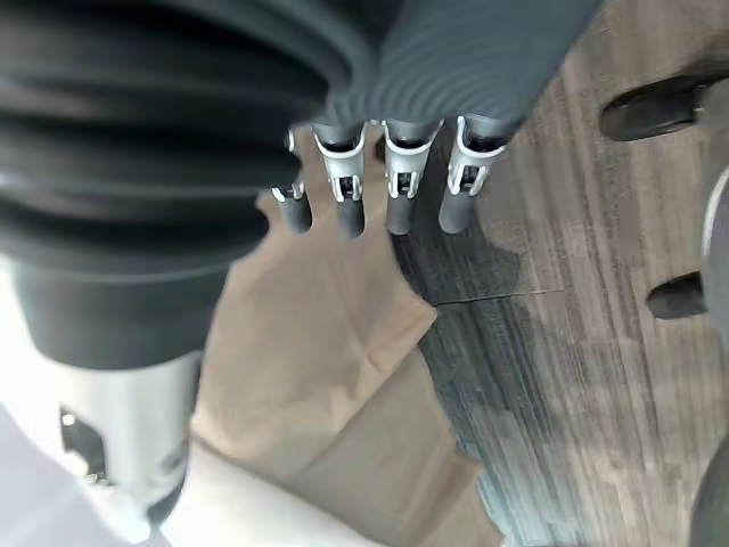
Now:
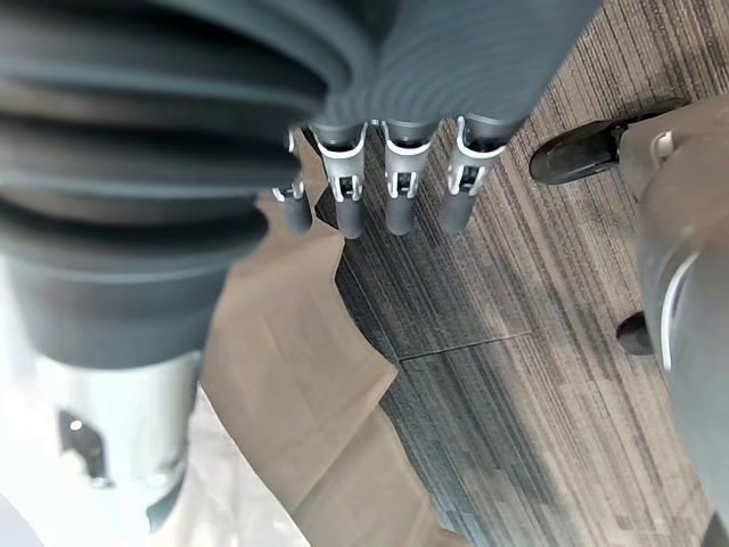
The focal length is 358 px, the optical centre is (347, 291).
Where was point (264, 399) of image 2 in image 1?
[323, 328]
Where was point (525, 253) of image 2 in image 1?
[575, 210]
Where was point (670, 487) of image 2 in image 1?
[667, 438]
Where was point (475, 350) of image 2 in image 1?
[503, 302]
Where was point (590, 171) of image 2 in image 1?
[662, 130]
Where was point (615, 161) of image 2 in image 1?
[691, 122]
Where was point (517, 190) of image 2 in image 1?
[578, 144]
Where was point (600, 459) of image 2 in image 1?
[606, 409]
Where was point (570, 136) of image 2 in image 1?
[647, 91]
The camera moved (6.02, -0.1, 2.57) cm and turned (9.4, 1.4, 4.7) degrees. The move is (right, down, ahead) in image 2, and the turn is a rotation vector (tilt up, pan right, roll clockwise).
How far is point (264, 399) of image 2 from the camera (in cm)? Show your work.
In image 1: (323, 328)
Lens distortion: small
Without the rotation = (323, 328) rotated by (-9.4, -1.4, -4.7) degrees = (319, 391)
Disparity in x = 319 - 264 = 55 px
Pixels from centre = 319 - 347 = -28 px
Depth = (focal length * move right - pixels from centre * move ahead) / disparity = (358 * 6.02 - (-28) * 2.57) / 55 = (2155.16 - (-71.96)) / 55 = 2227.12 / 55 = 40.5 cm
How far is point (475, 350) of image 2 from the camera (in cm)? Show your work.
In image 1: (503, 302)
Lens distortion: small
Without the rotation = (503, 302) rotated by (-9.4, -1.4, -4.7) degrees = (498, 348)
Disparity in x = 498 - 475 = 23 px
Pixels from centre = 498 - 347 = 151 px
Depth = (focal length * move right - pixels from centre * move ahead) / disparity = (358 * 6.02 - 151 * 2.57) / 23 = (2155.16 - 388.07) / 23 = 1767.09 / 23 = 76.8 cm
